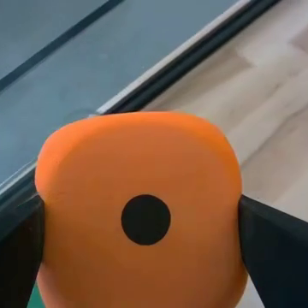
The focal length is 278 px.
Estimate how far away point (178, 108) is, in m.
0.35
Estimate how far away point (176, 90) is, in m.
0.36
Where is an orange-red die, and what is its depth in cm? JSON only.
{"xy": [139, 210], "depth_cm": 9.5}
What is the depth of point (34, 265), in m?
0.09
